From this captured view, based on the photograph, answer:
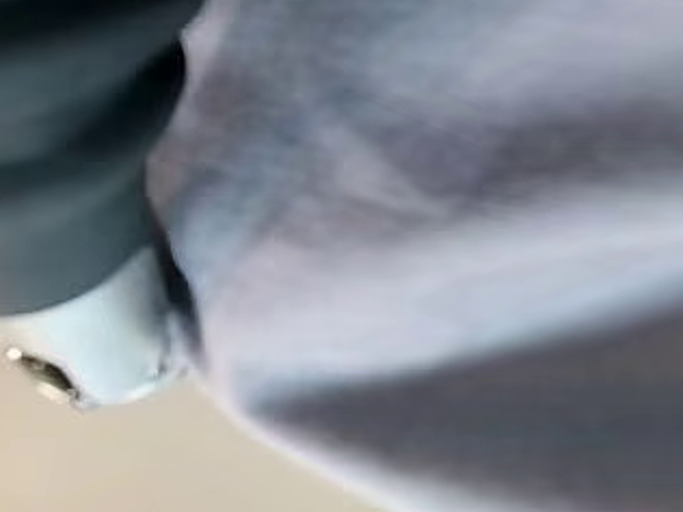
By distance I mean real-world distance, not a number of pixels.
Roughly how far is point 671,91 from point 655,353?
0.134ft

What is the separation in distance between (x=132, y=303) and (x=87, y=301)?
1.0 cm

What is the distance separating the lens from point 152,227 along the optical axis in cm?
11.5

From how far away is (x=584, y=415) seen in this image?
11.2 cm

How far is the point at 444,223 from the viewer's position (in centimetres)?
10.0

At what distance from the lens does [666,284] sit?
0.102 meters

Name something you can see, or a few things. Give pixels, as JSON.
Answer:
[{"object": "grey cloth", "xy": [625, 113]}]

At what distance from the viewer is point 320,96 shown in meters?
0.105

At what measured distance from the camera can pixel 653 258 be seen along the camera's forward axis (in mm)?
99

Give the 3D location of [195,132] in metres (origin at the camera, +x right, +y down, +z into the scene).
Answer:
(-0.025, -0.021, 0.116)

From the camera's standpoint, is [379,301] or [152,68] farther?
[379,301]

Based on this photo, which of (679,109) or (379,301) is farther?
(379,301)

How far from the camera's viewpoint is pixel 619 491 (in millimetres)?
108

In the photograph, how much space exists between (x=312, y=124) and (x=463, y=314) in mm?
38

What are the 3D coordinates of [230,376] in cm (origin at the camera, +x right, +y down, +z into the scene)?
(-2.1, 2.3, 12.8)

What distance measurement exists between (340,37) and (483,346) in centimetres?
5.4

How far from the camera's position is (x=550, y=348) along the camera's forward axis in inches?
4.39
